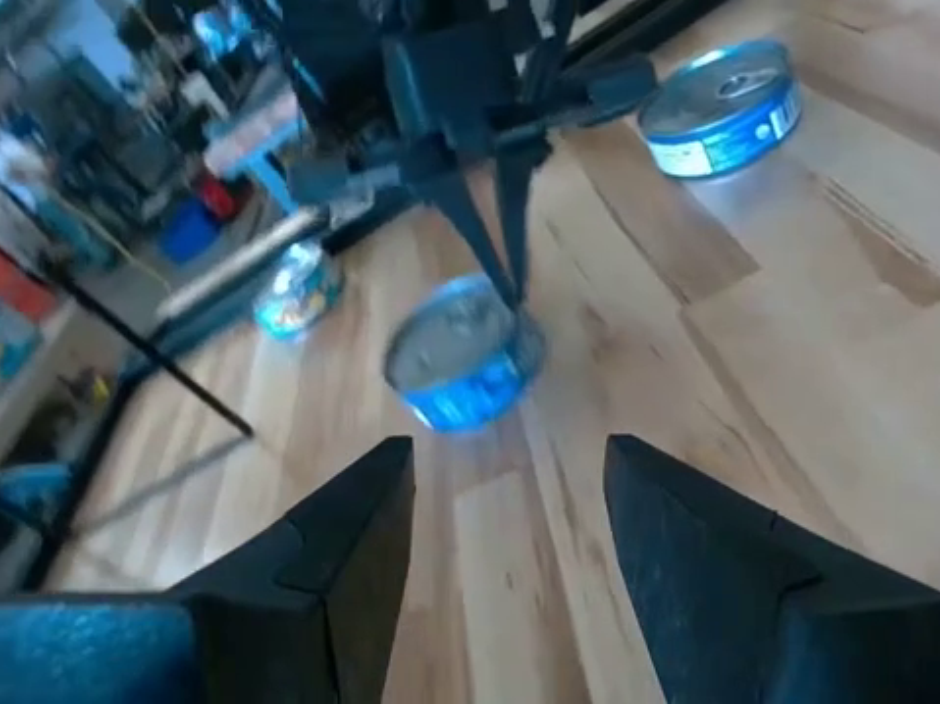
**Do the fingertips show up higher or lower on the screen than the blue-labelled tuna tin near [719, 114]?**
lower

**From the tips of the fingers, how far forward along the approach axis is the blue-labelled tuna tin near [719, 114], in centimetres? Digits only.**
27.2

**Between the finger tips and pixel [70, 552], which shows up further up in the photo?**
the finger tips

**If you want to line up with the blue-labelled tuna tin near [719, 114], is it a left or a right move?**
right

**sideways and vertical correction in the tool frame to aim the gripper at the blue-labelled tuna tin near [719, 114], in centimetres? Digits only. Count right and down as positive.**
13.0, -6.2

